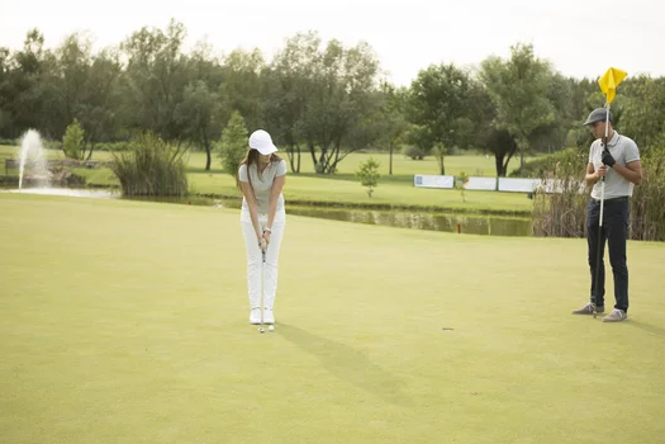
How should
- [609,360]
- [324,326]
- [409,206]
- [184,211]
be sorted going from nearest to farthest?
[609,360] → [324,326] → [184,211] → [409,206]

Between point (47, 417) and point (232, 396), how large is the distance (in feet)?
4.19

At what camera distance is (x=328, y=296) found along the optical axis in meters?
10.4

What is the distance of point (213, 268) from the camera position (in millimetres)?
12731

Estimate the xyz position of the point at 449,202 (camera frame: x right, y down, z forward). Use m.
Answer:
(6.49, -1.09, 45.24)

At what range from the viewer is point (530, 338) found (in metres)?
8.09

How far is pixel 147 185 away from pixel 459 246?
2848 cm

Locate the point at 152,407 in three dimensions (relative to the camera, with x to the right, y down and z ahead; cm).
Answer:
(-124, 128, 562)

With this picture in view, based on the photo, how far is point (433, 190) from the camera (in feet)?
182

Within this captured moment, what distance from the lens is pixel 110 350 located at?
722cm

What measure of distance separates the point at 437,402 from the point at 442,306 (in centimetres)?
394

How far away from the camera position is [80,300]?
9649 millimetres

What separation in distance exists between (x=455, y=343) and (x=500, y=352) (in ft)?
1.65

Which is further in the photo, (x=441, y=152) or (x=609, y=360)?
(x=441, y=152)

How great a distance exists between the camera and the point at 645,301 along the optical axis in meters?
10.4

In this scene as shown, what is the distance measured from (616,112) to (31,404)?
71787 mm

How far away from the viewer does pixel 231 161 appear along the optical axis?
53.4m

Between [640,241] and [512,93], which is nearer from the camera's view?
[640,241]

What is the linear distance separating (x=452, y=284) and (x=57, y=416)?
7048 mm

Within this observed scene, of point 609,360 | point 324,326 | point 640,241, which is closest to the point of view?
point 609,360

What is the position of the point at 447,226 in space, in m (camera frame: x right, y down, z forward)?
(4.87, 0.19, 34.34)

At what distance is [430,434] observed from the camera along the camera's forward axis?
5198 mm
